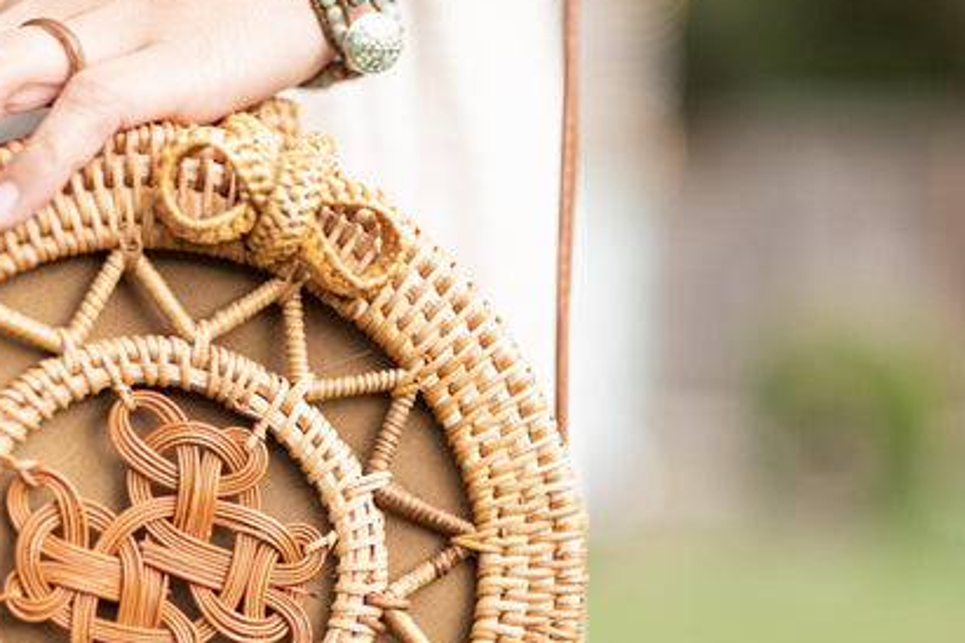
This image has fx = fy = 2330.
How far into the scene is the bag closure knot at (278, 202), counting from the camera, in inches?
19.8
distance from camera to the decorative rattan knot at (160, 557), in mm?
506
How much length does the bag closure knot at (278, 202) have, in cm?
5.7
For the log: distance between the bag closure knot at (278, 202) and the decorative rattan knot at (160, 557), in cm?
8.1
